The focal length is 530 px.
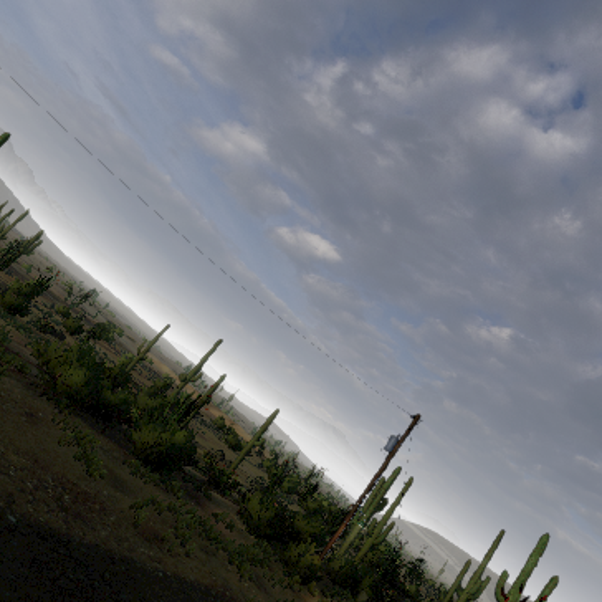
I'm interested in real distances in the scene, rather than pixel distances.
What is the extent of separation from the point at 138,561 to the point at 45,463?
3425 mm

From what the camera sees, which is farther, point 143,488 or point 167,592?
point 143,488

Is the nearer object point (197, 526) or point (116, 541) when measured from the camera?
point (116, 541)

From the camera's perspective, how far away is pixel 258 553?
61.5 feet

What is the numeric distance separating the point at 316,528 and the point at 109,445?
10.5 metres

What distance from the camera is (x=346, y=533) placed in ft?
181

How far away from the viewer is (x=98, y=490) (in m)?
14.5

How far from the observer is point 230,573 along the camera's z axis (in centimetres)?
1616

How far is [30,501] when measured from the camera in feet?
35.6

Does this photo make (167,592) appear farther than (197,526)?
No

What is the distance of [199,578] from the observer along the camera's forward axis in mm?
13827

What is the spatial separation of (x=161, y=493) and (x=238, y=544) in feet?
10.8

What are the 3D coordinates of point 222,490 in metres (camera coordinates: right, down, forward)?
(-3.62, 9.19, 26.52)

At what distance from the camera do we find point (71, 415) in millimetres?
18693

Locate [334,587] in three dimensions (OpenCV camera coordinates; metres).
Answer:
(1.60, 12.42, 23.04)

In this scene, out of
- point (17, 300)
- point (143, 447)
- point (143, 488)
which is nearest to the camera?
point (143, 488)

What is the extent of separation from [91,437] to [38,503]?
18.3ft

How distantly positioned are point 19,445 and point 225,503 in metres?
12.7

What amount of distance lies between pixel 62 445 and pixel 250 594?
6.77m

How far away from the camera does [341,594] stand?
23.1 m

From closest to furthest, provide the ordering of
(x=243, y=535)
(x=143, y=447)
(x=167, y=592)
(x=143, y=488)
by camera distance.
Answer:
(x=167, y=592), (x=143, y=488), (x=143, y=447), (x=243, y=535)

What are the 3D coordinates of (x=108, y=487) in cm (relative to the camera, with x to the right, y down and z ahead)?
(-511, 506, 1530)

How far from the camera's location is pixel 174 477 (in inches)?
823
